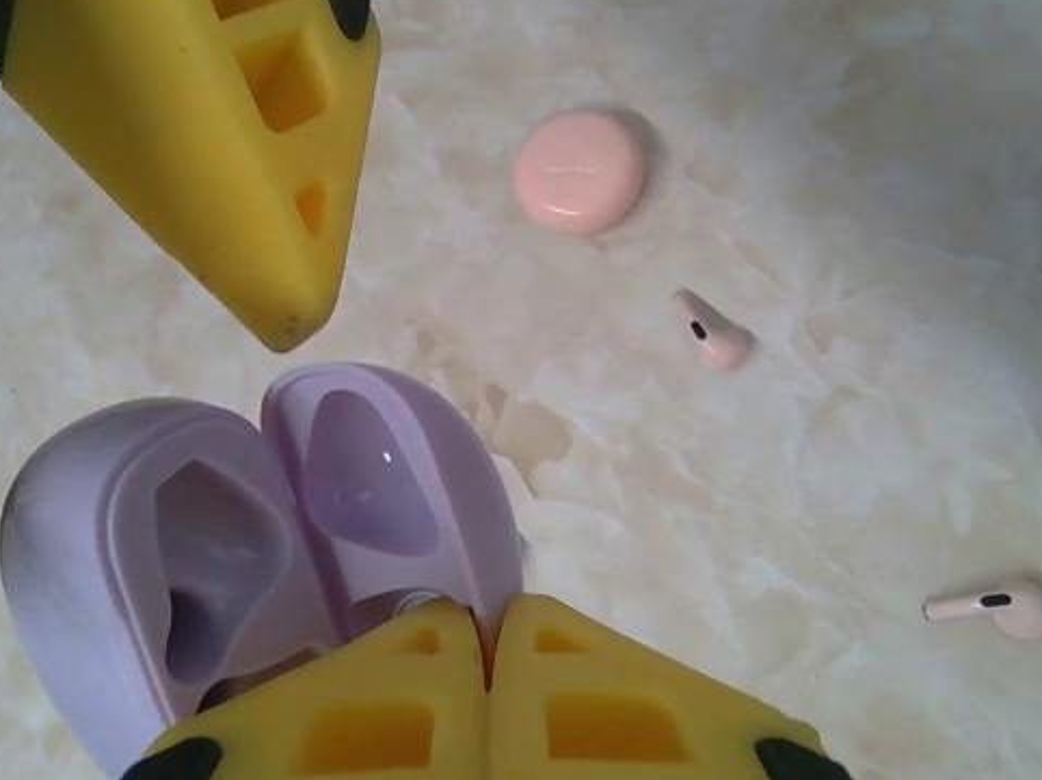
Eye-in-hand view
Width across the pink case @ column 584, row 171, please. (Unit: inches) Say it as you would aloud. two inches
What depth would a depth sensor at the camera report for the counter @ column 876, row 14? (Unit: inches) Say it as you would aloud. thirteen inches
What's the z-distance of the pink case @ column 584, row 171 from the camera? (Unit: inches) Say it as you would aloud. twelve inches
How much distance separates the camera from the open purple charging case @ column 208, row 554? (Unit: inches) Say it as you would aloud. four inches
